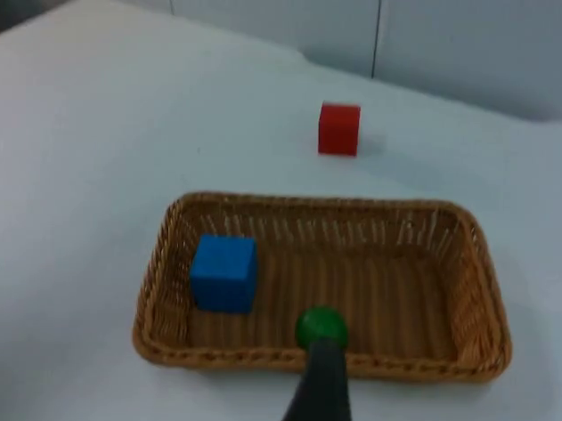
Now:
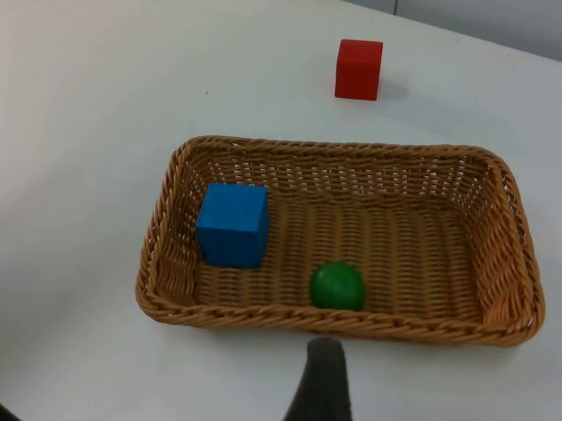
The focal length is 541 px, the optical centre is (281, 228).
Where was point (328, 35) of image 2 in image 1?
[311, 97]
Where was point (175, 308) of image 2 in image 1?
[169, 351]
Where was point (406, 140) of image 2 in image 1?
[384, 193]
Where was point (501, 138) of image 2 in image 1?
[471, 191]
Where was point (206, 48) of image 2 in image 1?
[198, 109]
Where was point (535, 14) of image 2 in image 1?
[500, 79]
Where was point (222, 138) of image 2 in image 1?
[213, 193]
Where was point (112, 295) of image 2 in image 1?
[109, 342]
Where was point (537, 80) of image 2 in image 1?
[503, 138]
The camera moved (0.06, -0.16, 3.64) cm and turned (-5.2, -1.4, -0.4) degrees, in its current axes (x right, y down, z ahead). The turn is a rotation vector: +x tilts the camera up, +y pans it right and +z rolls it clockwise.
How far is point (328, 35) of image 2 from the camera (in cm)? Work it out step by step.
Same point in image 1: (311, 97)
Lens distortion: small
Corrected for the turn = (311, 97) rotated by (5.2, 1.4, 0.4) degrees = (326, 44)
Shift in y = 44 − 35 = 9 px, too small to triangulate
Depth ≈ 74.3 cm
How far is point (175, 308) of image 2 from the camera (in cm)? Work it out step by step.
Same point in image 1: (169, 351)
Lens distortion: small
Corrected for the turn = (169, 351) rotated by (5.2, 1.4, 0.4) degrees = (184, 299)
Shift in x = 184 − 175 = 9 px, too small to triangulate
Depth ≈ 38.7 cm
